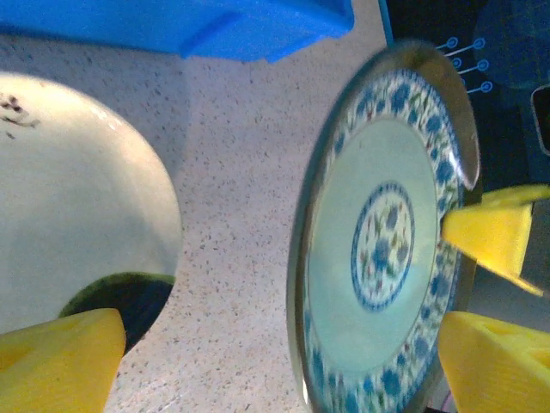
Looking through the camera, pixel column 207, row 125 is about 26.2cm away.
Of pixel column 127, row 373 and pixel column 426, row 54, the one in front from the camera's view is pixel column 426, row 54.
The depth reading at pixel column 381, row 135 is 13.1cm.
